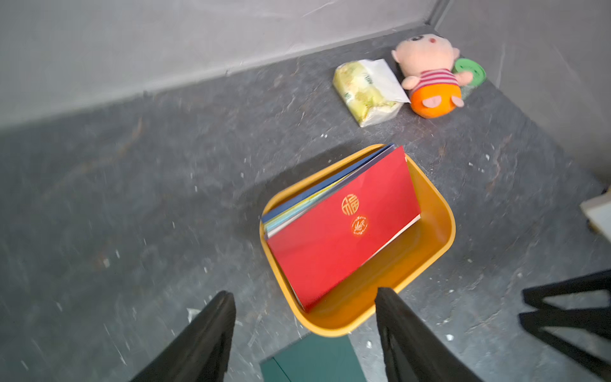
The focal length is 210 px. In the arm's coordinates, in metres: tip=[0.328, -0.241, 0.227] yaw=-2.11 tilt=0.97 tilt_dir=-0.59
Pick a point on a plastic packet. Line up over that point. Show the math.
Plastic packet: pixel (368, 91)
Going straight down, the gripper lands at: (294, 306)
Error right in the image ≈ 0.135 m
Error up in the image ≈ 0.336 m
Image right, in the arm's axes = (cos(yaw), sin(yaw)) = (cos(-2.11), sin(-2.11)) = (-0.513, -0.858)
Image up, in the arm's axes = (-sin(yaw), cos(yaw)) = (0.858, -0.513)
Move = error right × image right + error up × image up = 0.135 × (-0.513, -0.858) + 0.336 × (0.858, -0.513) = (0.219, -0.288) m
Target = tip + move = (0.328, -0.241) + (0.219, -0.288) = (0.547, -0.529) m
Distance to move = √(0.219² + (-0.288)²) = 0.362 m
Already lined up (within 0.02 m)? 0.362 ≥ 0.02, so no
